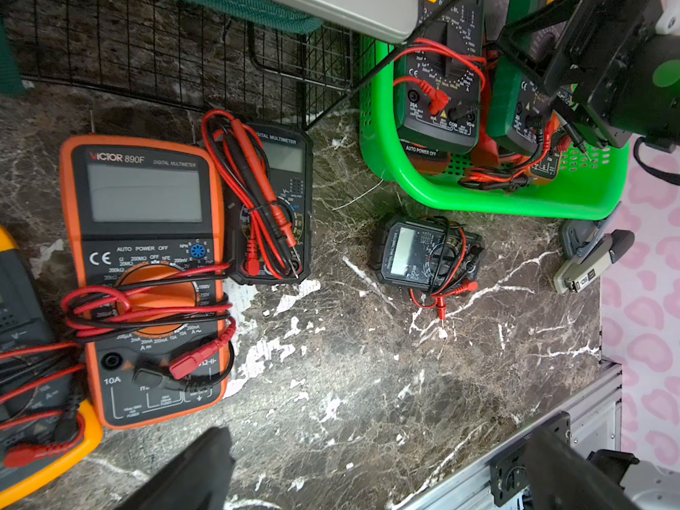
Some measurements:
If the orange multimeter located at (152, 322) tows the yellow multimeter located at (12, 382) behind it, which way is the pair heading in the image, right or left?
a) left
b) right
b) right
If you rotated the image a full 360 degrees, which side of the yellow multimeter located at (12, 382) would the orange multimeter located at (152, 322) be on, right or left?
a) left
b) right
b) right
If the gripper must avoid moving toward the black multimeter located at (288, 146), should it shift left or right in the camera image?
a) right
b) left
a) right
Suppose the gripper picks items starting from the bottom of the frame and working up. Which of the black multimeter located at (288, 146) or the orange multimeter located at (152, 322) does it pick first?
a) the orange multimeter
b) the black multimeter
a) the orange multimeter
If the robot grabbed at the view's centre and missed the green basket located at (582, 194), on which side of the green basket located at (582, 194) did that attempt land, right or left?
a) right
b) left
b) left
